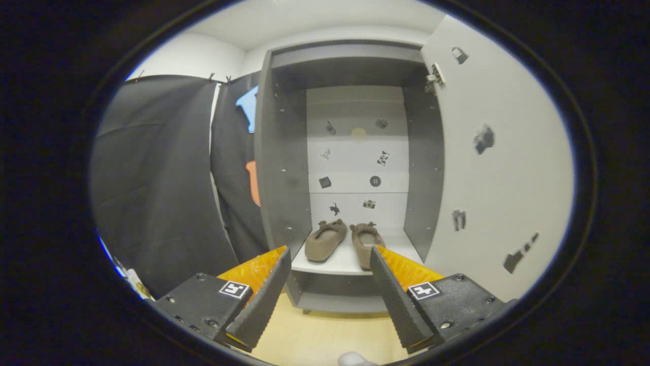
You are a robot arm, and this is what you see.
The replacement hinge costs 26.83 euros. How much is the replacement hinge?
26.83 euros
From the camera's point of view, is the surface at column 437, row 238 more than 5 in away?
Yes.
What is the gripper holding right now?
Nothing
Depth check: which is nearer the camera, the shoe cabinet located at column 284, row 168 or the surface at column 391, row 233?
The shoe cabinet located at column 284, row 168.
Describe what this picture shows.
A gripper with two orange and black fingers faces an open grey and white cabinet with a pair of brownish shoes on its shelf.
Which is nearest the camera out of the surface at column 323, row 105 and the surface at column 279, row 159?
The surface at column 279, row 159.
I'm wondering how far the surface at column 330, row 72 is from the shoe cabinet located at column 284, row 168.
14.1 in.
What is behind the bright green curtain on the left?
The curtain on the left is black, not green.
